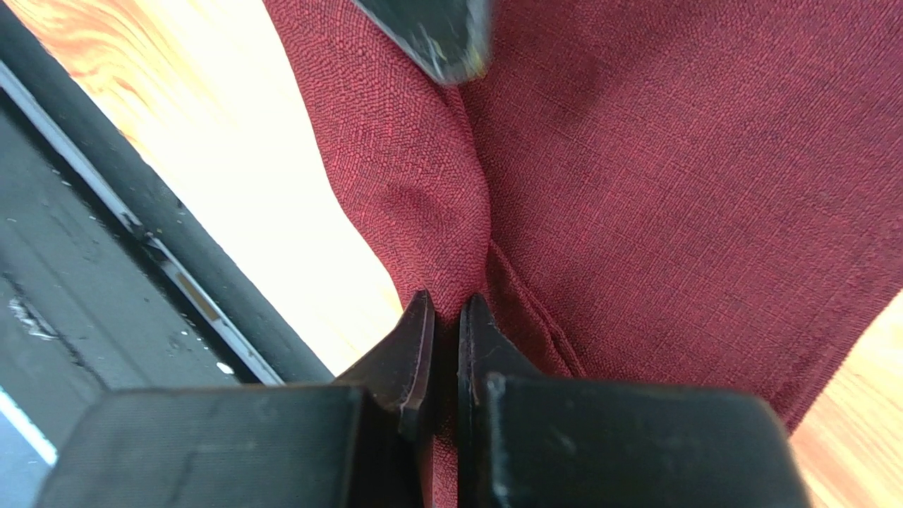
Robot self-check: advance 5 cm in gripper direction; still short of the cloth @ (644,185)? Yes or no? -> No.
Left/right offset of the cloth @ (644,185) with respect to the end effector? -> 6.6 cm right.
